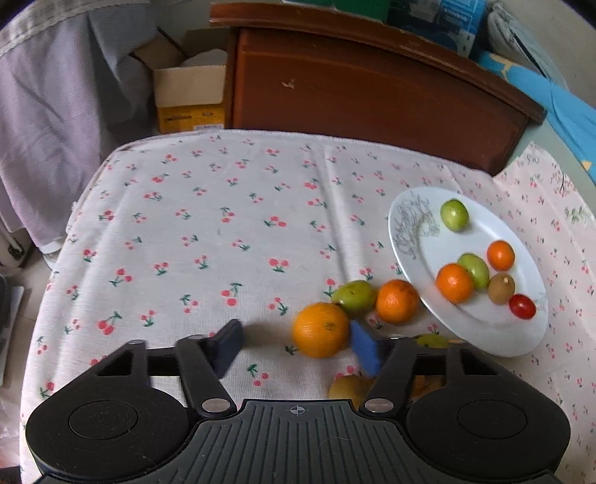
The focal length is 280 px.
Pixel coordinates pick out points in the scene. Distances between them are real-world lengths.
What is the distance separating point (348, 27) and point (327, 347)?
30.0 cm

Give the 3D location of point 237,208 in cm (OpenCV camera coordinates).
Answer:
(-5.4, -4.3, 23.7)

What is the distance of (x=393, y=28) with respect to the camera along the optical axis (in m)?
0.210

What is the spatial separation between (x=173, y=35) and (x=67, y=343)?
726 mm

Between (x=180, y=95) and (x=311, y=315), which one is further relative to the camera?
(x=180, y=95)

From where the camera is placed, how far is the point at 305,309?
0.160 meters

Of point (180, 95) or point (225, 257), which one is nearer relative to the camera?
point (225, 257)

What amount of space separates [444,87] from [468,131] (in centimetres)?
8.9

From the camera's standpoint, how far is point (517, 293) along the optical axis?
0.728 feet

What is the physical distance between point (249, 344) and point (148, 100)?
1.490 feet

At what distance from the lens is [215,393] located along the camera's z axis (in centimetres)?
6.5

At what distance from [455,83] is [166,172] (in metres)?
0.367

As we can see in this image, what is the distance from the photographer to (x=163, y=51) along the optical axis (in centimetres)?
41.1

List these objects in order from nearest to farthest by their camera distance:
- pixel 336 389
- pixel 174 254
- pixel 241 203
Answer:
pixel 336 389, pixel 174 254, pixel 241 203

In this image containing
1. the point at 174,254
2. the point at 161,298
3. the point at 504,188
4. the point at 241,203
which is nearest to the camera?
the point at 161,298

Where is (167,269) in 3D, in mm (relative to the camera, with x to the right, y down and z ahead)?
(-96, 8, 185)

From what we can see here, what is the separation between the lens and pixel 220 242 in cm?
20.9

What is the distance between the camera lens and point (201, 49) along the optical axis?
0.523 m

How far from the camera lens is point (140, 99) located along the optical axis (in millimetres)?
358

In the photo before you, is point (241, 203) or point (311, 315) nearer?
point (311, 315)

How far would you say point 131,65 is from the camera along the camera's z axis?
302 millimetres

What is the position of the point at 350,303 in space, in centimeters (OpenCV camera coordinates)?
(3.3, 2.9, 17.3)

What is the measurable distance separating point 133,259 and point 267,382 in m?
0.133
